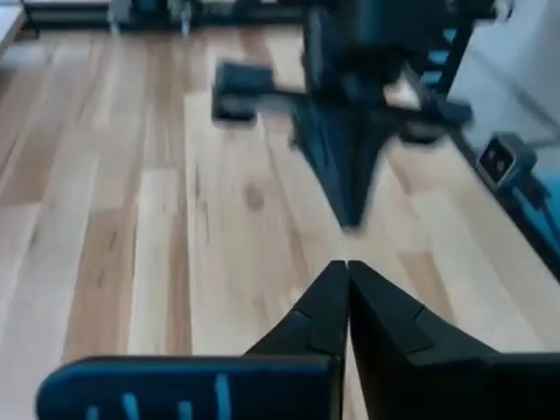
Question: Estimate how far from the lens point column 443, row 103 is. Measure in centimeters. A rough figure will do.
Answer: Roughly 26 cm.

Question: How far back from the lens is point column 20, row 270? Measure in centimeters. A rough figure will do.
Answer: Roughly 32 cm.

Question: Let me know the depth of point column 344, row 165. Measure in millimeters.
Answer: Roughly 242 mm.

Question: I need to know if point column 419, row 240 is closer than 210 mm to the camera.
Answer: No.

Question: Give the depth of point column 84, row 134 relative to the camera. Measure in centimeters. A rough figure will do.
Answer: Roughly 45 cm.

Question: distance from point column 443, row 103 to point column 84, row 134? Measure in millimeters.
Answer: Roughly 384 mm.

